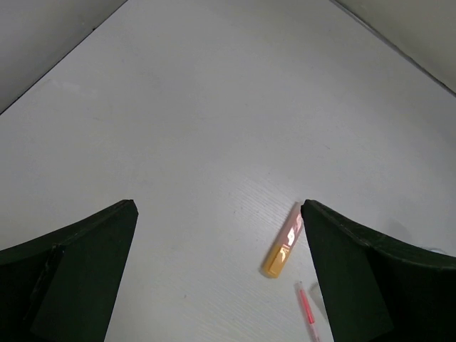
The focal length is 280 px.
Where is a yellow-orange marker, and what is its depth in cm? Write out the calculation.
Position in the image: (281, 249)
Edge pixels: (268, 275), (300, 211)
Size in the image = √((300 − 268)² + (275 − 211)²) = 72 px
Real size ≈ 10.3 cm
Depth = focal length × real size ÷ size in the image = 280 × 10.3 ÷ 72 = 40.1 cm
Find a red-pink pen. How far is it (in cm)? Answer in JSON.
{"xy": [311, 320], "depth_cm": 37.8}
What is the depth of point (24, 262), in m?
0.069
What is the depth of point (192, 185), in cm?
38.7
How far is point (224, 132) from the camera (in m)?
0.417
